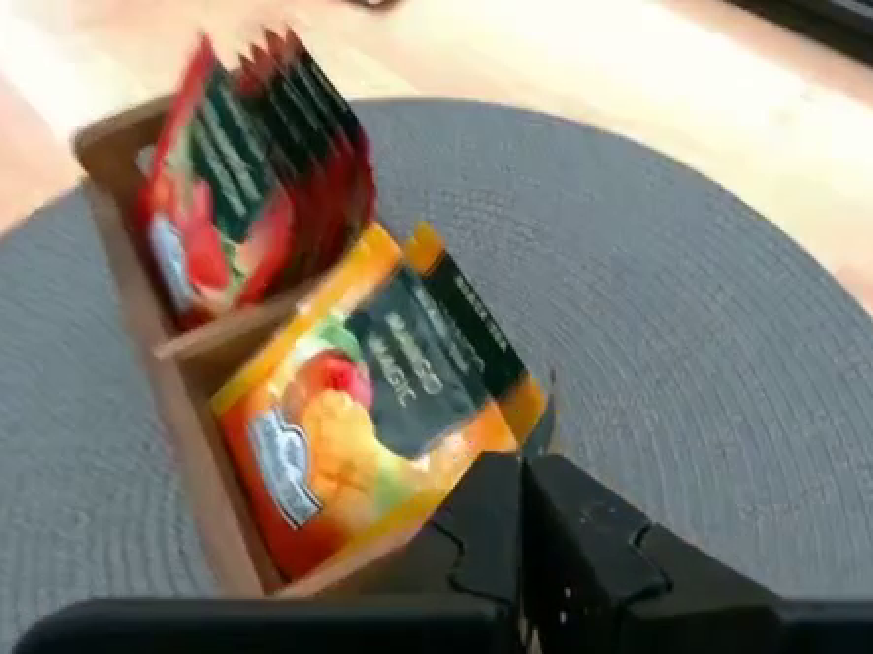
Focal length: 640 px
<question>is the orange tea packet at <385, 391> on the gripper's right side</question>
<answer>no</answer>
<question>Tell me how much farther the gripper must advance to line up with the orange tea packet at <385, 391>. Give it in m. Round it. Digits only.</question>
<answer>0.05</answer>
